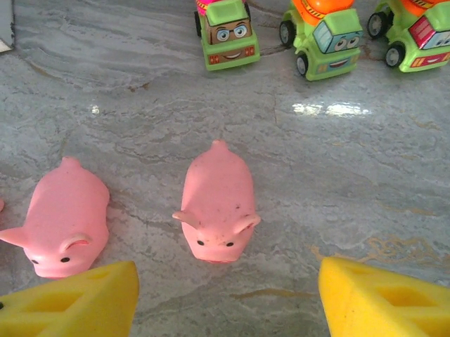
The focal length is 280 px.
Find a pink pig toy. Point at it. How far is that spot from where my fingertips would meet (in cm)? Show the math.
Where the fingertips would meet: pixel (229, 272), depth ≈ 9.3 cm
Pink pig toy: pixel (63, 234), depth ≈ 10.4 cm
Ahead = object depth − fingertip depth = 10.4 − 9.3 = 1.1 cm
Right of the fingertips ≈ -6.3 cm
Down from the fingertips ≈ -1.0 cm
Straight-line distance = √(ahead² + right² + down²) = √(1.1² + (-6.3)² + (-1.0)²) = 6.5 cm
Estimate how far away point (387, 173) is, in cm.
13.4
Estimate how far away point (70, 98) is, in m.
0.153
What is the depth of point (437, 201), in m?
0.129
